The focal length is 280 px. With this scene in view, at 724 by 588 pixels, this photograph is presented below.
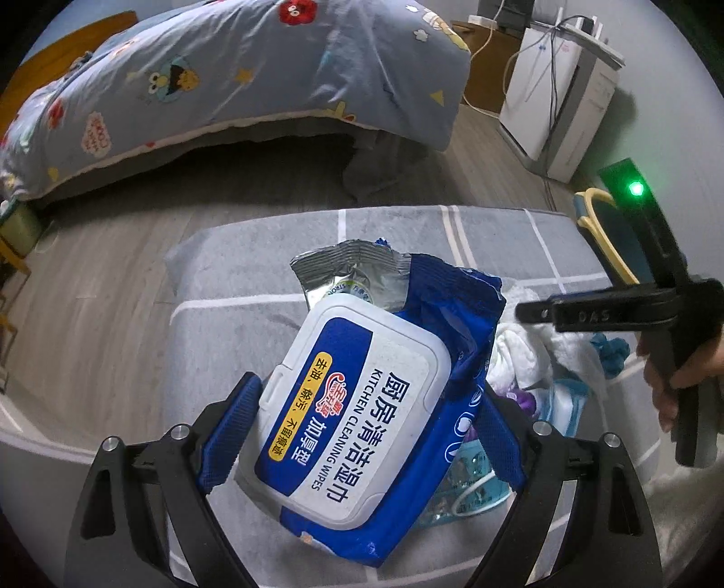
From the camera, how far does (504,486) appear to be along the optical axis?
0.153 meters

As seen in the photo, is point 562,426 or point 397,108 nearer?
point 562,426

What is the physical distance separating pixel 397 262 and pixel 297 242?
0.577ft

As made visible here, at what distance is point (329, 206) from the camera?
2.042ft

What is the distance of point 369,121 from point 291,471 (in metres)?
0.552

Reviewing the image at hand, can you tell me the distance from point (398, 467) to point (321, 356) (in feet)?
0.163

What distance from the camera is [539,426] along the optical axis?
0.068 metres

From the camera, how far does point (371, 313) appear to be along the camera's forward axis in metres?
0.103

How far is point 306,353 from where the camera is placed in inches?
3.93

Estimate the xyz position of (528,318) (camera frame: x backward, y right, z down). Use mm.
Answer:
(-194, 132, 16)

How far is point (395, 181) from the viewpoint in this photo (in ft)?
2.229

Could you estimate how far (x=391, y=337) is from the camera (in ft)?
0.325

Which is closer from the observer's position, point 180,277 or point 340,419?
point 340,419

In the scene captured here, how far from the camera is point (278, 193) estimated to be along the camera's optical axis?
641mm

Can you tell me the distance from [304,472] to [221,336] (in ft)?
0.524

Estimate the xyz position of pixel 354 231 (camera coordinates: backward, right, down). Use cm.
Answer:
(-27.6, -0.8, -6.7)

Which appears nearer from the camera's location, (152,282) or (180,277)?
(180,277)
